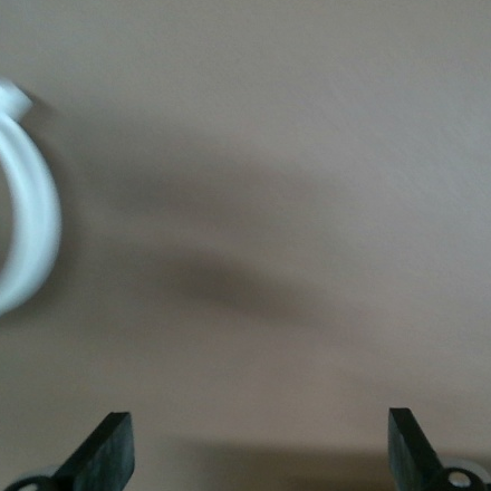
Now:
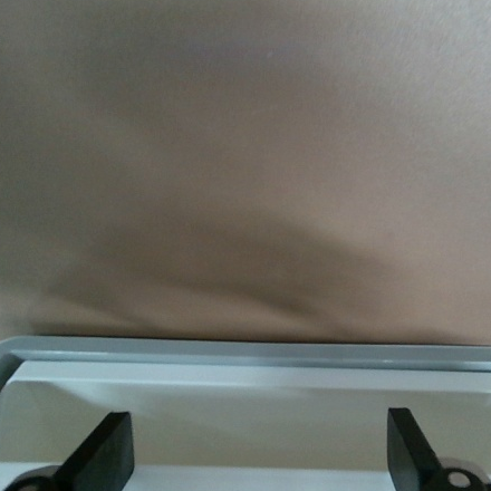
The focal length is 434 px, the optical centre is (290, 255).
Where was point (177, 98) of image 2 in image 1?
[339, 476]
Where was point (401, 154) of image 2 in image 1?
out of view
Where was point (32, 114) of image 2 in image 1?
[261, 480]
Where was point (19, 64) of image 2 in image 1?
[263, 459]
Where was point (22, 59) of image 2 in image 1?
[265, 457]
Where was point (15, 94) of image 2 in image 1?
[255, 471]
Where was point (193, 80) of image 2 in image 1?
[348, 469]
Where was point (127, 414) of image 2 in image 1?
on the gripper
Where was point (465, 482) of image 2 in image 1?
on the gripper
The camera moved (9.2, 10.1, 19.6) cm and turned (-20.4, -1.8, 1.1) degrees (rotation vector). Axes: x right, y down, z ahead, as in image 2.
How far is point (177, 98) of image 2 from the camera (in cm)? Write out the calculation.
Same point in image 1: (339, 476)
Lens distortion: small
Corrected for the turn = (339, 476) rotated by (20.4, 1.8, -1.1) degrees = (350, 305)
Disparity in y = 305 - 98 = 207 px
Pixels from centre = 305 - 255 = 50 px
Depth = (focal length · move down - pixels from centre · move ahead) / disparity = (434 · 10.1 - 50 · 19.6) / 207 = (4383.4 - 980) / 207 = 3403.4 / 207 = 16.4 cm
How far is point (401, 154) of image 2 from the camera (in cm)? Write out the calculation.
Same point in image 1: out of view, so can't triangulate
Estimated depth ≈ 16.9 cm
